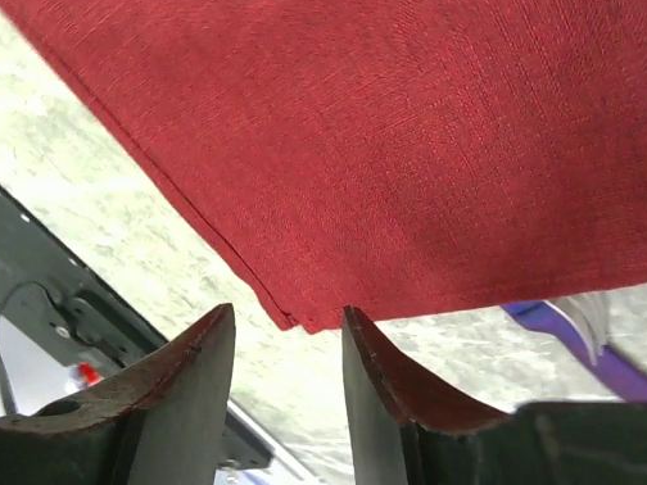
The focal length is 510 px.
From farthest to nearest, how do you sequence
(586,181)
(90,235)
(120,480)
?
(90,235) → (586,181) → (120,480)

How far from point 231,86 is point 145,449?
156mm

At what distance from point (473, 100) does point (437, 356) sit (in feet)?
0.468

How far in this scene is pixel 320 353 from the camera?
0.964 feet

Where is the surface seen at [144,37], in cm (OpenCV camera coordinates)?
(-7.0, -8.0, 19.6)

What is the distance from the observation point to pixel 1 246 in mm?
317

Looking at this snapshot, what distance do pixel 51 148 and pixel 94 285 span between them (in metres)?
0.101

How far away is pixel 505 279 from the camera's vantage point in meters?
0.213

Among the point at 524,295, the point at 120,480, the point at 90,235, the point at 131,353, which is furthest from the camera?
the point at 131,353

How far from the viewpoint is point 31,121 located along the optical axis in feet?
0.799

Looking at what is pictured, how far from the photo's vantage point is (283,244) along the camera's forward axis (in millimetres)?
243

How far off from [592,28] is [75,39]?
191 millimetres

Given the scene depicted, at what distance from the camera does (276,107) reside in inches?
7.77

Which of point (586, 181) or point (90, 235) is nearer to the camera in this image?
point (586, 181)

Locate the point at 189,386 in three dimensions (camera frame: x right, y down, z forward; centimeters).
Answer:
(-2.5, 2.7, 9.3)

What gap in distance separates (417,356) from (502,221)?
103 millimetres

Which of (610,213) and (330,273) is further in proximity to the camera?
(330,273)

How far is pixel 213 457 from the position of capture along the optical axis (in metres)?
0.119

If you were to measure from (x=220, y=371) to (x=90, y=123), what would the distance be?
0.538ft

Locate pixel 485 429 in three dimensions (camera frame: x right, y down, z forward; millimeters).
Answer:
(13, 15, 40)

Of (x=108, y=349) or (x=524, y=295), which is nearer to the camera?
(x=524, y=295)

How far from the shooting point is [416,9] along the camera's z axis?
162 mm

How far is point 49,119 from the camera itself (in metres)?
0.239
